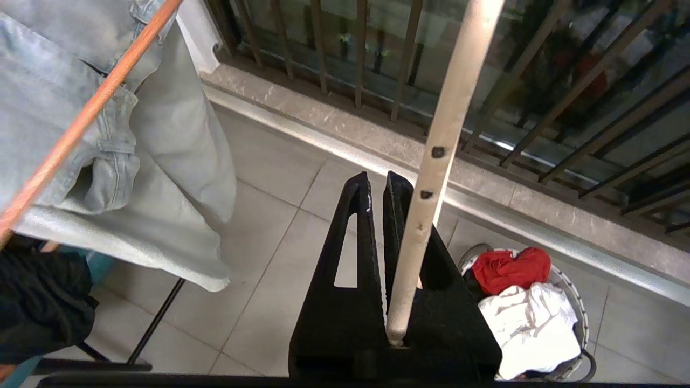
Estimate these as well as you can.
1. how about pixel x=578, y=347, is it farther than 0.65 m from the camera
yep
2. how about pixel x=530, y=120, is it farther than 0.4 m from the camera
yep
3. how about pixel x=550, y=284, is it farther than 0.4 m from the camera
yep
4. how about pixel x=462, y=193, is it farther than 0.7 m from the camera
yep
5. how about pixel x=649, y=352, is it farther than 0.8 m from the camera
yep
